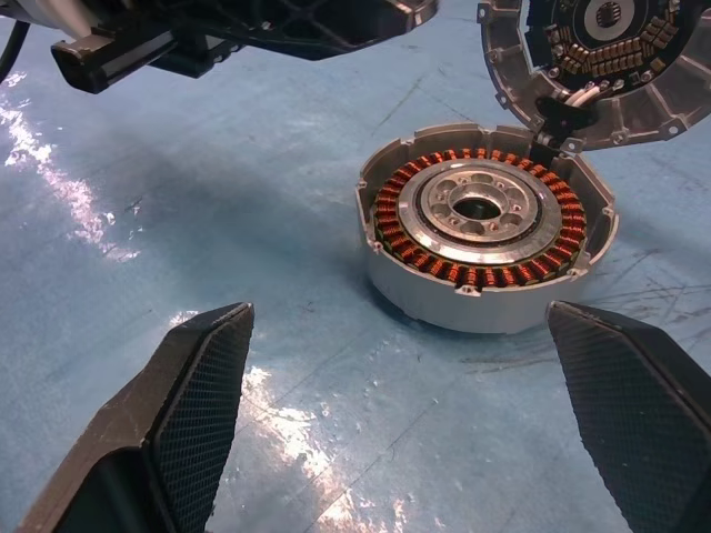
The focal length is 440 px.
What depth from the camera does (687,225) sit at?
19.1 cm

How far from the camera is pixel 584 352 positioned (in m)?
0.088

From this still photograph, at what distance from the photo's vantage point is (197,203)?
8.68 inches

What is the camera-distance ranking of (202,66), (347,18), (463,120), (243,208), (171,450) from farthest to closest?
(463,120), (243,208), (202,66), (347,18), (171,450)

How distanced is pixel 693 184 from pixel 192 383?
24.3 centimetres

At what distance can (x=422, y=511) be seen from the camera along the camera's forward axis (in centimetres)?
12.8

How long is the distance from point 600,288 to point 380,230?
9.1 cm

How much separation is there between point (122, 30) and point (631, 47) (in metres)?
0.169

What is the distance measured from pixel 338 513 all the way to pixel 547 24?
0.600ft

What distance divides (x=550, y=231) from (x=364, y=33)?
3.68 inches

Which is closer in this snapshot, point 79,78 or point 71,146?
point 79,78

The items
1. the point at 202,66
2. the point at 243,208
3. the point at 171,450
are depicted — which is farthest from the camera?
the point at 243,208

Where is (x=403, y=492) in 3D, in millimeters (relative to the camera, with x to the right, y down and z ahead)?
(16, 68, 131)

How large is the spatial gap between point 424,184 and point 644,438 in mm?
129

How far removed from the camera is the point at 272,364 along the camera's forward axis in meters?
0.161

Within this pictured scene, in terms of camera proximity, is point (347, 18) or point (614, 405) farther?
point (347, 18)

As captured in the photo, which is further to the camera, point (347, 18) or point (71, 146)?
point (71, 146)

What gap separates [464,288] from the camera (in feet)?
0.472

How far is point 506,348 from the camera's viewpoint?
0.522ft

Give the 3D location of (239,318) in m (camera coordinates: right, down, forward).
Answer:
(-0.024, 0.011, 0.096)

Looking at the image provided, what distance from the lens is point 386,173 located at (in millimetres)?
191

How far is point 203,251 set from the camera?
0.199m

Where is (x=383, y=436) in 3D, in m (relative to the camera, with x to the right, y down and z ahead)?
(0.011, 0.055, 0.142)
